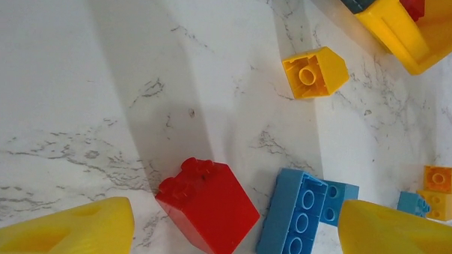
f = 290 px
As the image shows it, is the blue plastic brick at [291, 222] left or right of the blue lego at [411, 202]?
left
Considering only horizontal position, should the yellow lego at [316, 73] be moved right or left to be centred in the frame?
left
What is the camera-frame offset (left/right, up/down, forward/back) of the blue plastic brick at [291, 222] relative to the red lego at [205, 200]?
right 5.1 cm, down 3.0 cm and forward 5.5 cm
Using the red lego at [205, 200] as the origin, is the yellow lego at [316, 73] up or down along the image's vertical axis?
up
From the camera's point of view, does the blue plastic brick at [291, 222] need to move closer or farther to get to the blue lego at [411, 202]?
farther
Which way in the image, up or down, should the robot move the blue lego at [411, 202] to put it at the yellow lego at [316, 73]?
up
Does sliding the blue lego at [411, 202] across to the yellow lego at [316, 73] bring it closer to the camera or take it farther from the camera?
closer
